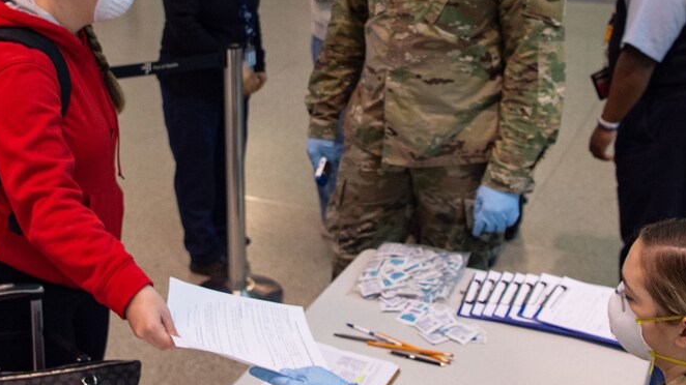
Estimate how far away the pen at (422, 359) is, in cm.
205.3
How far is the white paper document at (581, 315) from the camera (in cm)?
223.6
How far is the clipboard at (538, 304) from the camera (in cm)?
227.3
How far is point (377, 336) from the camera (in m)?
2.136
